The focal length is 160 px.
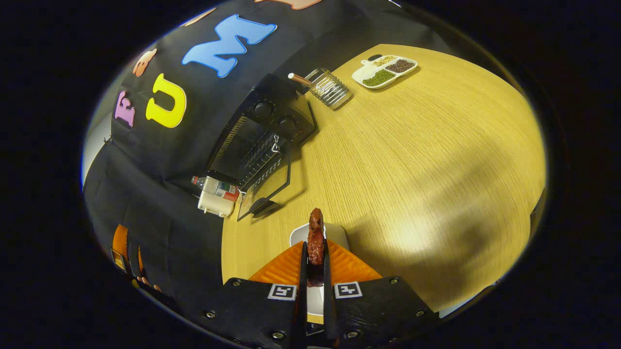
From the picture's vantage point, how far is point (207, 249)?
2.981ft

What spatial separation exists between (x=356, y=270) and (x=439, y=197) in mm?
122

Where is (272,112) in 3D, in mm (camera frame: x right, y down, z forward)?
(-81, -153, 286)

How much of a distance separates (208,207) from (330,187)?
0.578 m

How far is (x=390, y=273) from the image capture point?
0.125 metres

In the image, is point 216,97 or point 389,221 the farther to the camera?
point 216,97

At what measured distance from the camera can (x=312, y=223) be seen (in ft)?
0.395

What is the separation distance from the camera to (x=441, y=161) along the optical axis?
0.133 meters

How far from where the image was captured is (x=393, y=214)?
16.0cm

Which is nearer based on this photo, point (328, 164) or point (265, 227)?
point (328, 164)

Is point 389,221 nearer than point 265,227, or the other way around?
point 389,221

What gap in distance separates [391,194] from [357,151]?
103 millimetres

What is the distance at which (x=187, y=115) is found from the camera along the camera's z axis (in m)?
0.516

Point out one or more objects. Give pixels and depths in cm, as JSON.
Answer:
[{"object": "tabletop", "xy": [412, 169], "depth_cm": 16.1}, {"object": "white plate", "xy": [340, 232], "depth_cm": 18.3}]

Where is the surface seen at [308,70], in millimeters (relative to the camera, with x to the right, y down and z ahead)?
(-14, -460, 451)

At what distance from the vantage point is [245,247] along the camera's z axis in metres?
0.409

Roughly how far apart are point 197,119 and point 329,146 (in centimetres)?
69.1

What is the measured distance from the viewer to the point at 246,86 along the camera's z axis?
1.600 ft
